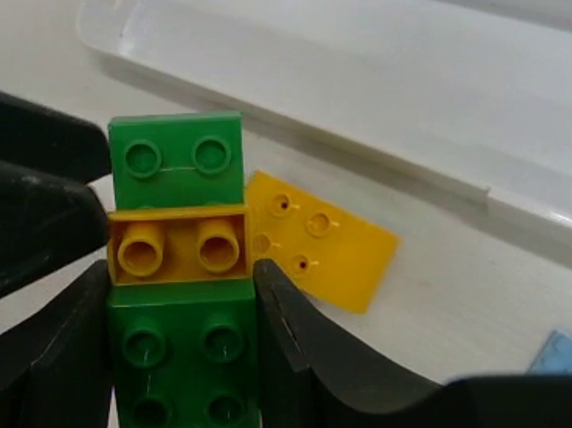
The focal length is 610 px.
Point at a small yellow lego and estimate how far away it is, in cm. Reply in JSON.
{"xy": [335, 255], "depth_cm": 21.2}
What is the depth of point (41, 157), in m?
0.157
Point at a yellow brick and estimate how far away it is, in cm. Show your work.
Pixel: (183, 244)
Edge pixels: (176, 207), (180, 282)
Size in the image = sqrt((180 - 176)^2 + (282 - 207)^2) = 75 px
True size: about 1.6 cm
Distance from the camera = focal length * true size / size in the image = 610 * 1.6 / 75 = 13.0 cm
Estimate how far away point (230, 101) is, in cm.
28.3
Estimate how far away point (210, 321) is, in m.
0.122
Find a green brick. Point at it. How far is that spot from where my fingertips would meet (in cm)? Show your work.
Where the fingertips would meet: pixel (187, 273), depth: about 14.9 cm
Green brick: pixel (177, 158), depth: about 14.0 cm
Forward = object depth - fingertip depth = 14.0 - 14.9 = -0.9 cm
Right of the fingertips: about -0.2 cm
Down from the fingertips: about -2.7 cm
Distance = sqrt(forward^2 + right^2 + down^2) = sqrt((-0.9)^2 + (-0.2)^2 + (-2.7)^2) = 2.9 cm
